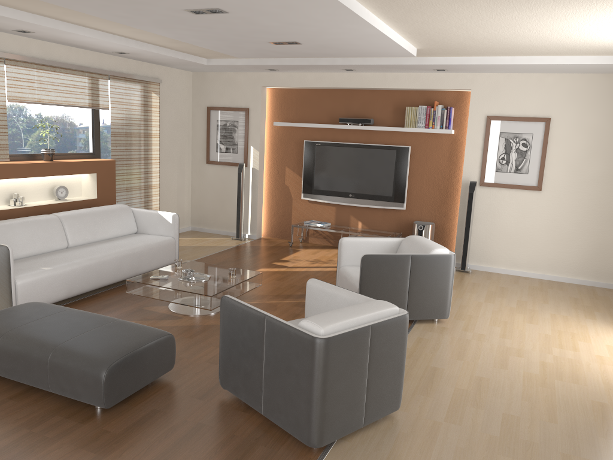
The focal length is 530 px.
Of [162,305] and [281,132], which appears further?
[281,132]

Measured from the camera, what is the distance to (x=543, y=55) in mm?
5590

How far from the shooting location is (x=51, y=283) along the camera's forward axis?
467 centimetres

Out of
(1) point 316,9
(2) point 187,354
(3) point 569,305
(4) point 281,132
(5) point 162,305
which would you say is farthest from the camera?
(4) point 281,132

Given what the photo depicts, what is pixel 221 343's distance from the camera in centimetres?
334

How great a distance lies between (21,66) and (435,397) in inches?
204

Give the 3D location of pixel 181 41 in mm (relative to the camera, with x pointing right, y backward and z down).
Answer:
(-1391, -5890, -2089)

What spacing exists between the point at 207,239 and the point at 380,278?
4052mm

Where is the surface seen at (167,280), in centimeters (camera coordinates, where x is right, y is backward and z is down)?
(-125, -477, 45)

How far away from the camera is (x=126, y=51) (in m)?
6.34

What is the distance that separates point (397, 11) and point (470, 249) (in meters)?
3.88

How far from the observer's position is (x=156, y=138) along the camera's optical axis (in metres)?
7.67

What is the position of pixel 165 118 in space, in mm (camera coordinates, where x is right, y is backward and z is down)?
(-2080, -7831, -1638)

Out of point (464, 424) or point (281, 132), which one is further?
point (281, 132)

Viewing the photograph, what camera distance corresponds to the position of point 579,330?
4909mm

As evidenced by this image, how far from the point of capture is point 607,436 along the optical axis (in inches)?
123

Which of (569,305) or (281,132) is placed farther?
(281,132)

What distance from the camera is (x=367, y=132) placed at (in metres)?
7.59

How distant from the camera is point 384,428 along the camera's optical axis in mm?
3090

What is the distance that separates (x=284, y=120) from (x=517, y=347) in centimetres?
496

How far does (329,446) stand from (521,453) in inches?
41.6

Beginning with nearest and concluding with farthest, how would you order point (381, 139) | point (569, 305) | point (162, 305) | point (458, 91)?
point (162, 305) → point (569, 305) → point (458, 91) → point (381, 139)

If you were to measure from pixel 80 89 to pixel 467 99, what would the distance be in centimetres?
486
